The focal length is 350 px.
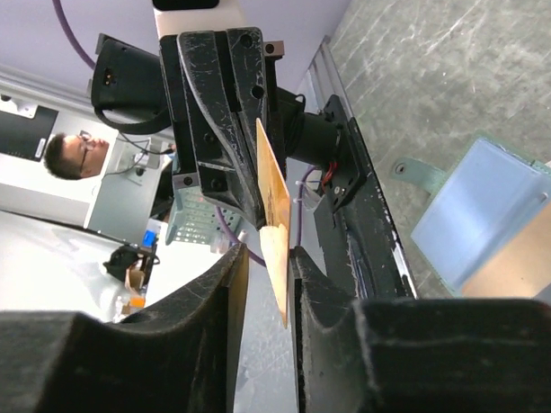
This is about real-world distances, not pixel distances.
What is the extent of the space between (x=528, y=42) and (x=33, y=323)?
0.321 m

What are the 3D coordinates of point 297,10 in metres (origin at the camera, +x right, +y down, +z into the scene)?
(0.040, -0.350, 0.626)

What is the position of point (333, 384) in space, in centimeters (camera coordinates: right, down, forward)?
(0.7, 2.2, 4.4)

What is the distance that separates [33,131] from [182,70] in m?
0.935

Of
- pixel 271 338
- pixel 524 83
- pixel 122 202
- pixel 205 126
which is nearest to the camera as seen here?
pixel 205 126

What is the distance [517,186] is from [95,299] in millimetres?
3386

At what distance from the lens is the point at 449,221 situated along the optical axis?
262mm

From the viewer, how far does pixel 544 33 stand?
0.777 feet

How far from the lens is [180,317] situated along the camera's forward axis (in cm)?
7.5

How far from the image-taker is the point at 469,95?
0.287 m

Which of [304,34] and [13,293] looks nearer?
[304,34]

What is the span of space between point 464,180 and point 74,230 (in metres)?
3.565

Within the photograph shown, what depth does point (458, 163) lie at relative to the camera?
11.01 inches

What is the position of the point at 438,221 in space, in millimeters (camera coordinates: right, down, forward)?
(127, 12, 272)

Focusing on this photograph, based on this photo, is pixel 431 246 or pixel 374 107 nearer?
pixel 431 246

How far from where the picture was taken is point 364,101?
0.461 meters

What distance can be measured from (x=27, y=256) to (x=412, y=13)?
3497 mm

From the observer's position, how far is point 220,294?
0.299 feet

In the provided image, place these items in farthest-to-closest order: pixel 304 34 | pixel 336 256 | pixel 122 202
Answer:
pixel 122 202 → pixel 304 34 → pixel 336 256

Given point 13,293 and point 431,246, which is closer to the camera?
point 431,246

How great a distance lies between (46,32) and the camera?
2.099ft

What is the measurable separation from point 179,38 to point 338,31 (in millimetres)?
497

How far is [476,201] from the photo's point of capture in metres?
0.244
